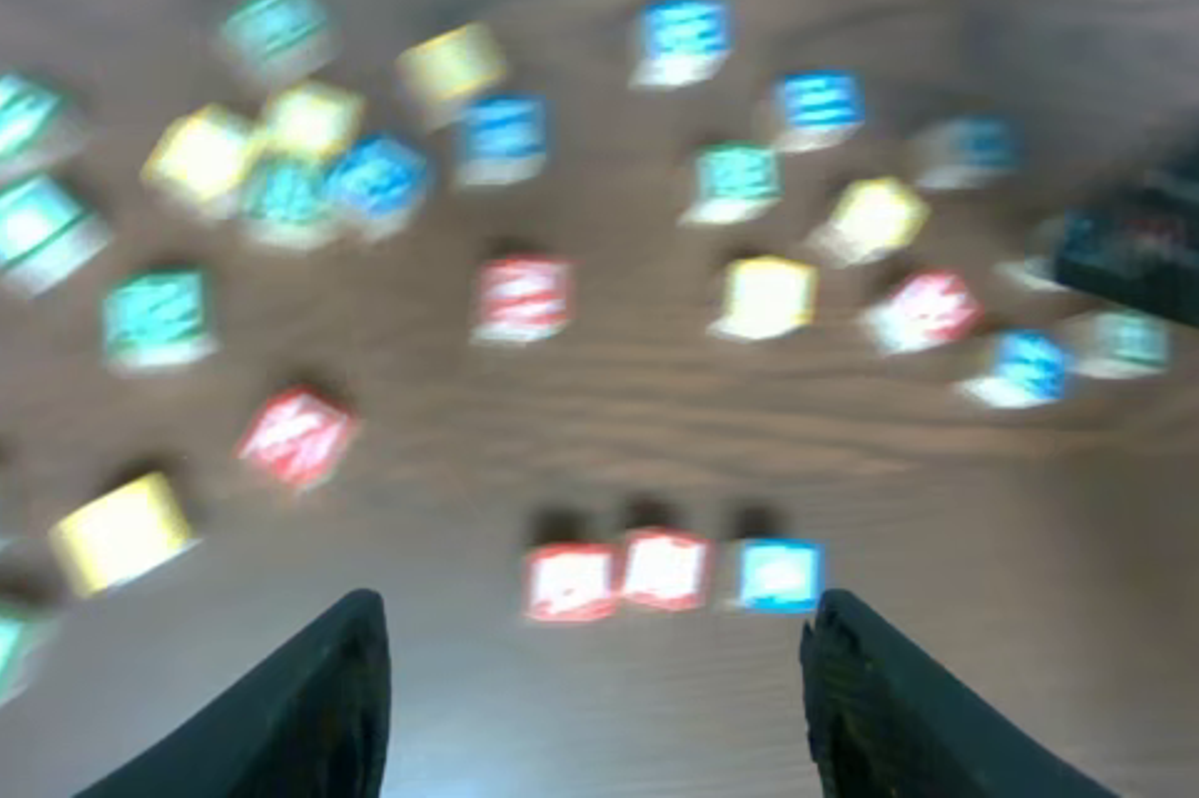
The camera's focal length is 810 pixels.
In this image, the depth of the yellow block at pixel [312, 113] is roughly 36.1 centimeters.
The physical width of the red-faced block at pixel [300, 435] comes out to 3.7 centimeters.
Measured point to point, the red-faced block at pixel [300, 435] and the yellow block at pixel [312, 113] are 14.4 centimeters apart.
